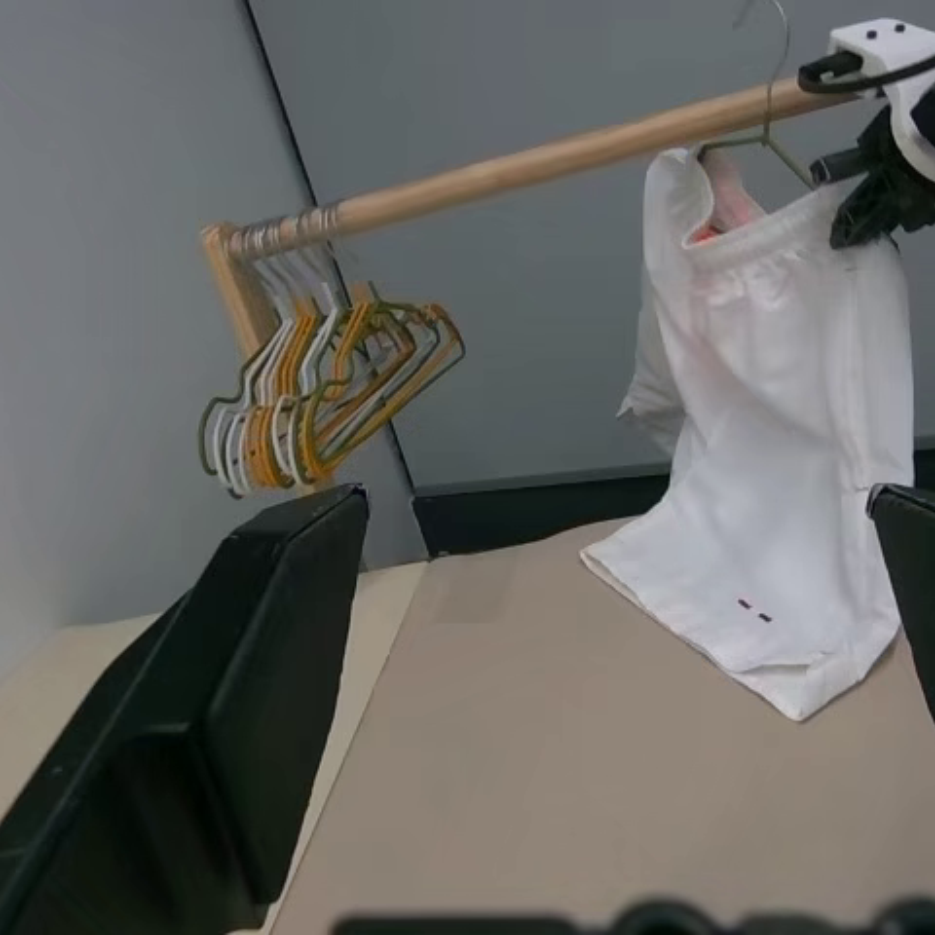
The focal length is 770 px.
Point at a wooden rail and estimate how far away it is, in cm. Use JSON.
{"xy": [565, 152], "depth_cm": 60.4}
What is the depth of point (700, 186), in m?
0.596
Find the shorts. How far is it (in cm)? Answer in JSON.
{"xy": [774, 456], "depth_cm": 59.0}
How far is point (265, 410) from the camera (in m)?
0.587
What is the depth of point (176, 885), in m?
0.065
